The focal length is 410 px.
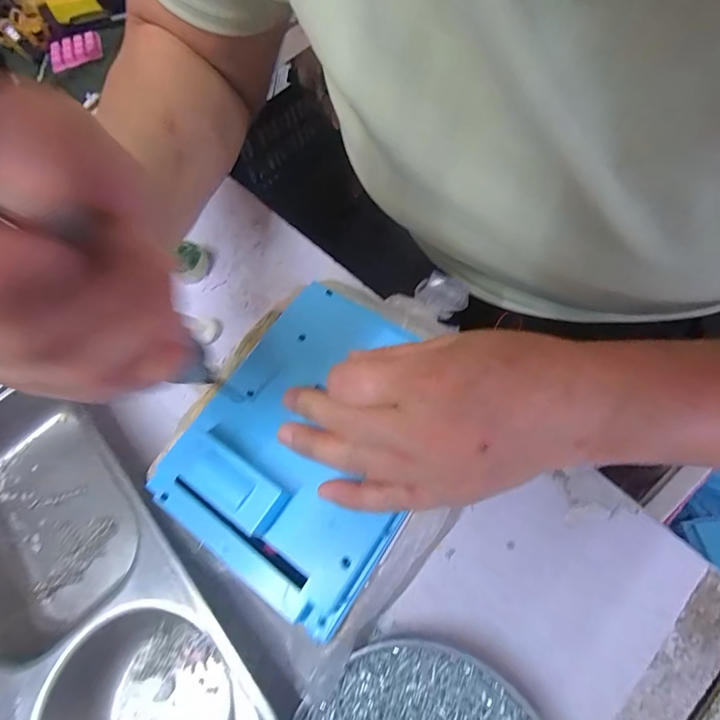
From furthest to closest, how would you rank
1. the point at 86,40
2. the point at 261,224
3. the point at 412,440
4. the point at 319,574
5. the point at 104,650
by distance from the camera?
1. the point at 86,40
2. the point at 261,224
3. the point at 104,650
4. the point at 319,574
5. the point at 412,440

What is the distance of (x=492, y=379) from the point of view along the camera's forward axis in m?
0.169

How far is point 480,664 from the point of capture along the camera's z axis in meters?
0.209

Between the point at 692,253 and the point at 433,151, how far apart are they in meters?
0.124

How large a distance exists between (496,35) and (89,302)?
18.0cm

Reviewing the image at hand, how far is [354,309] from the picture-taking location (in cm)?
26.1

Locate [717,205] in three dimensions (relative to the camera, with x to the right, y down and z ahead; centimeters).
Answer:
(13.9, -6.0, 15.9)

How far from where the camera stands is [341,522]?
20.2 cm

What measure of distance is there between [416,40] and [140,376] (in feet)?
0.590

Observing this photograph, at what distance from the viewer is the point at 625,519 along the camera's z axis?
0.238 metres

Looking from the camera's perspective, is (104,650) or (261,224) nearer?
(104,650)

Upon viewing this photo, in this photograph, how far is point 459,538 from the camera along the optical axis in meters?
0.245

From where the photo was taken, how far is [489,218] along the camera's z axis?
21.3 cm

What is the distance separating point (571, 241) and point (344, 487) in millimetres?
162

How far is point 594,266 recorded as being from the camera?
0.673ft

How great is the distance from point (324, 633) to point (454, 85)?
0.259 m

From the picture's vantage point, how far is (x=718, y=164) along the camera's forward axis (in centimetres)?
15.1

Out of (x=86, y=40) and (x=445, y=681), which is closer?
(x=445, y=681)

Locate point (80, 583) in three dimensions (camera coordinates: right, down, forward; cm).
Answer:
(-17.4, 13.9, 25.5)

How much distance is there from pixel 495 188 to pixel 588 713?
264mm

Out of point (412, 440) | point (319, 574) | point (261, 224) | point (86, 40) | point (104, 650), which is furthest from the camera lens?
point (86, 40)

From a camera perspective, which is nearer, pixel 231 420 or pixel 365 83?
pixel 365 83

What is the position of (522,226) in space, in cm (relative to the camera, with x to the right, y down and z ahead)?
(8.1, -6.7, 20.5)
